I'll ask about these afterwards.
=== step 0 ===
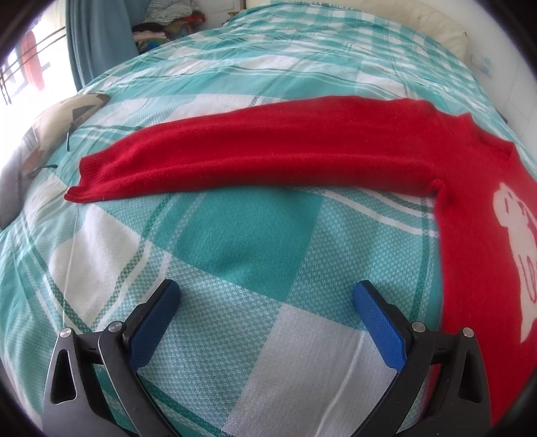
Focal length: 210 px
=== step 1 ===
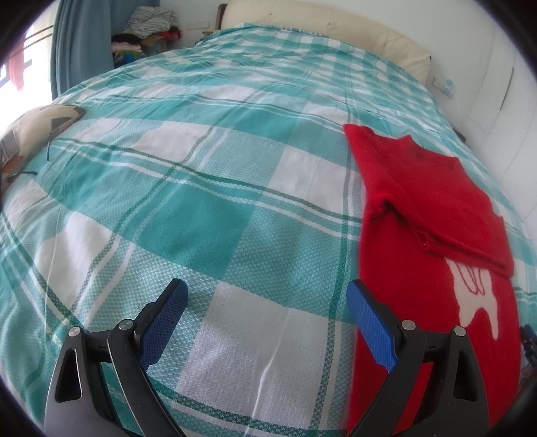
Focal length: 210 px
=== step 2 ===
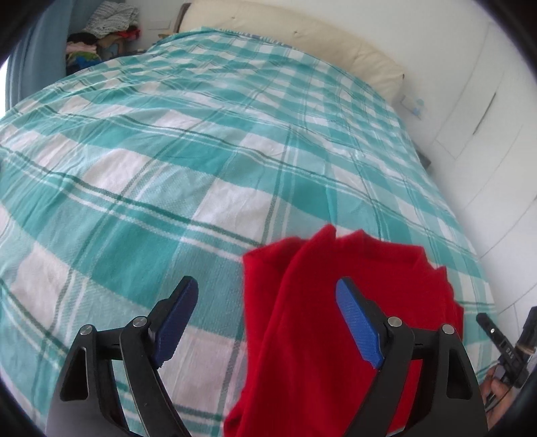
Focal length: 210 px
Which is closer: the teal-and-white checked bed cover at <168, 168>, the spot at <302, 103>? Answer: The teal-and-white checked bed cover at <168, 168>.
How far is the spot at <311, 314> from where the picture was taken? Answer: ~17.2 centimeters.
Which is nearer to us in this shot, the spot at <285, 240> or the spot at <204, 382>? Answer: The spot at <204, 382>.
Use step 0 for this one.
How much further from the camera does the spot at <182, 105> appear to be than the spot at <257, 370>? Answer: ~12.3 centimeters.
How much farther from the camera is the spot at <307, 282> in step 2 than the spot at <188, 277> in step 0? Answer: 9.2 centimeters.
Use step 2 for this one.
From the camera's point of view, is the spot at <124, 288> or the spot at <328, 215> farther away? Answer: The spot at <328, 215>.
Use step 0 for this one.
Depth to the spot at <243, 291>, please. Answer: ~9.3 centimeters.
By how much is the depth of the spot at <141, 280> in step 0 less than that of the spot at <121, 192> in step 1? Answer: 6.3 centimeters.
